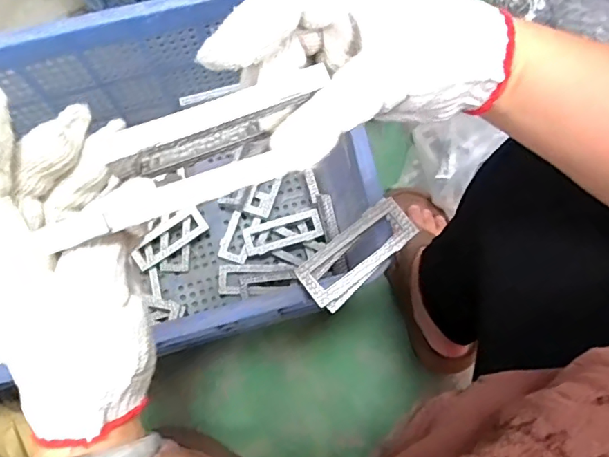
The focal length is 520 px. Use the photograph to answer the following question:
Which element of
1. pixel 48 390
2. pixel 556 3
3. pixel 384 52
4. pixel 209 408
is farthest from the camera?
pixel 556 3

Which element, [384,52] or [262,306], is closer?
[384,52]

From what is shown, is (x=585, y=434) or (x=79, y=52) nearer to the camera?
(x=585, y=434)

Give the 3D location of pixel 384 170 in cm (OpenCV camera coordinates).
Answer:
(12.4, -9.0, 80.4)

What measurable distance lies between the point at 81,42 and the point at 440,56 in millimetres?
442

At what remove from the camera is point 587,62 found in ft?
0.853

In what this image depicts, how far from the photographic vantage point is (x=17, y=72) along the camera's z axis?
0.580 metres

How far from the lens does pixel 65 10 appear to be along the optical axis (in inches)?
33.82

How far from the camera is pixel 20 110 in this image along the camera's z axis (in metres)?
0.640

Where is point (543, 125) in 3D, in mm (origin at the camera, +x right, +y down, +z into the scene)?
(127, -55, 277)

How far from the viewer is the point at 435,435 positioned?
326 millimetres

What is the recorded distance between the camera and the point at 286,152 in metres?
0.261

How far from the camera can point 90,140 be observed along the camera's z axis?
0.254 m

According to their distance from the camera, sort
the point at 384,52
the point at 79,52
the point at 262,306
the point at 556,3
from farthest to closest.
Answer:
the point at 556,3
the point at 79,52
the point at 262,306
the point at 384,52

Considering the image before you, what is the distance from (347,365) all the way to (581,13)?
626 millimetres

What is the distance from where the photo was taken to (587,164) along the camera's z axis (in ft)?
0.932

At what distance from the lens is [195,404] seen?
28.32 inches

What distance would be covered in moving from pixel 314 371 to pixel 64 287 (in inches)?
21.38

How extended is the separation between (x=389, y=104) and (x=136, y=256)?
1.861 ft

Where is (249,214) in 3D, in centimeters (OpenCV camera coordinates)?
(-8.2, -2.1, 76.9)

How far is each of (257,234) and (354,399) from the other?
273 millimetres

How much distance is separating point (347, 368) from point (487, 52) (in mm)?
548

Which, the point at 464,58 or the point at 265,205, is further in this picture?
the point at 265,205
